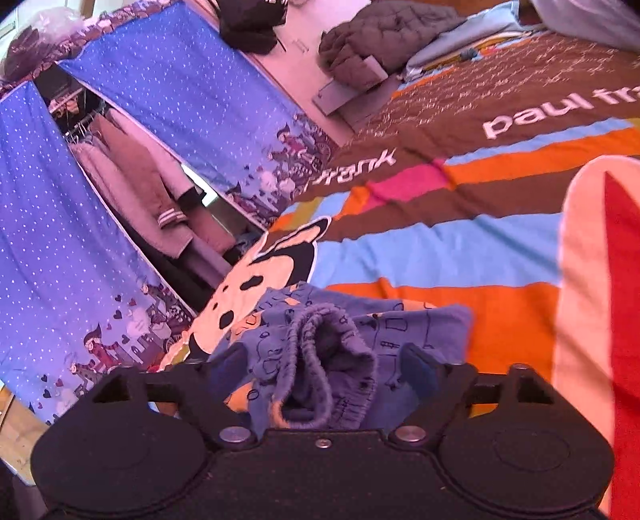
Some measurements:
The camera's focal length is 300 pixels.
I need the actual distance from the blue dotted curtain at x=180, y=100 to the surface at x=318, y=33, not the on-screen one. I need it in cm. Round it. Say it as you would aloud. One hundred sixteen centimetres.
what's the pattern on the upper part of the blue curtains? they're covered in little white dots.
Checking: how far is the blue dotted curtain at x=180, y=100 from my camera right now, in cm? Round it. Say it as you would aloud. Ninety-one centimetres.
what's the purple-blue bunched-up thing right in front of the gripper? a piece of folded clothing
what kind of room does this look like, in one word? bedroom
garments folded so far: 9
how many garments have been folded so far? 9 garments have been folded so far.
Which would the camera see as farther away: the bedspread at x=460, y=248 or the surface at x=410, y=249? The surface at x=410, y=249.
